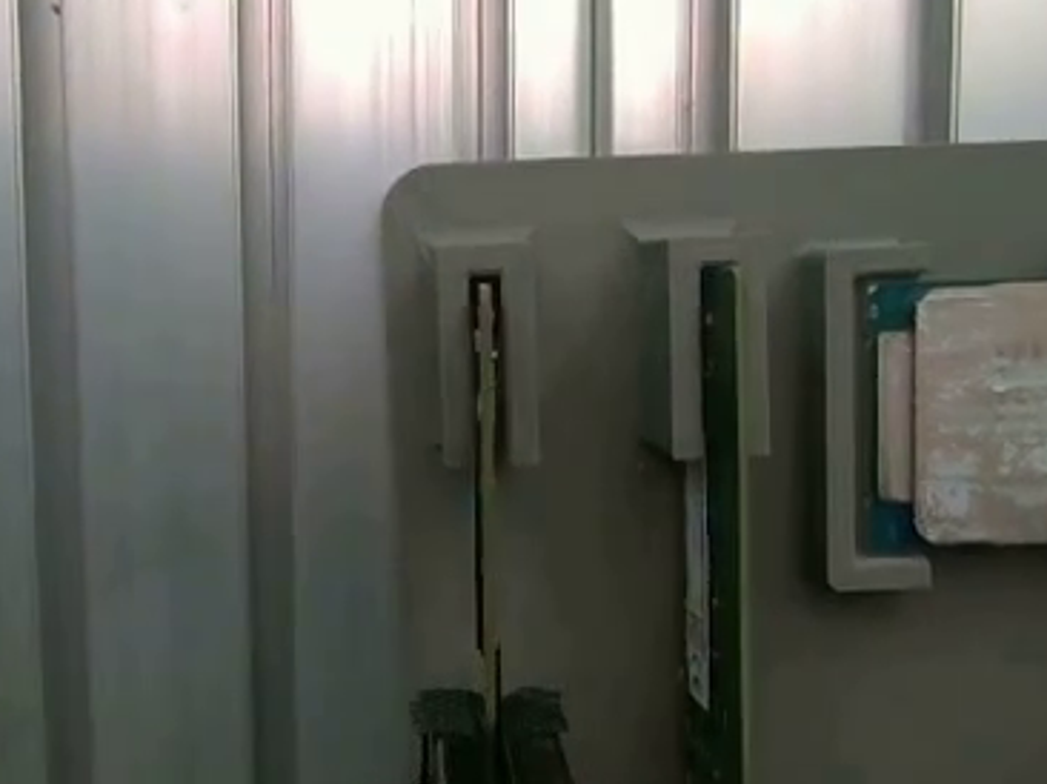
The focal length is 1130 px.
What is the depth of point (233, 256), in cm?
20.2
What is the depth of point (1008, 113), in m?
0.196
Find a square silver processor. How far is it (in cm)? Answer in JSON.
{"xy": [1042, 379], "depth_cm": 17.9}
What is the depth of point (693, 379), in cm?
17.3
